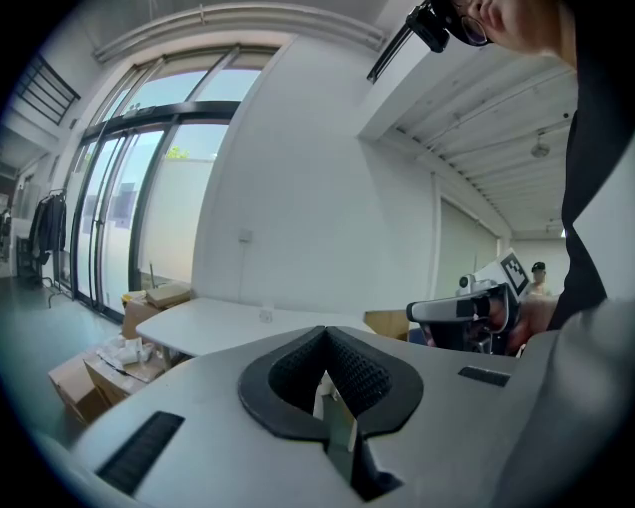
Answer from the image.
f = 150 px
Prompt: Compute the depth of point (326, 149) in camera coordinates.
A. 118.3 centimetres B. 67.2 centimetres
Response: A.

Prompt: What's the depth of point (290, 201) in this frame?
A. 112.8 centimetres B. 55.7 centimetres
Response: A.

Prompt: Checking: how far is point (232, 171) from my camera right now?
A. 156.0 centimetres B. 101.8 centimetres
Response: B.

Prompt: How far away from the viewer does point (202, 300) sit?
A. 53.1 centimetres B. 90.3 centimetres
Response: B.

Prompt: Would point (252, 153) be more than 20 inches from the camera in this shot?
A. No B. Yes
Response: B.

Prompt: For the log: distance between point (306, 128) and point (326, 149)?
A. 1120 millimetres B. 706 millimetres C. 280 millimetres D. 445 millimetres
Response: C.

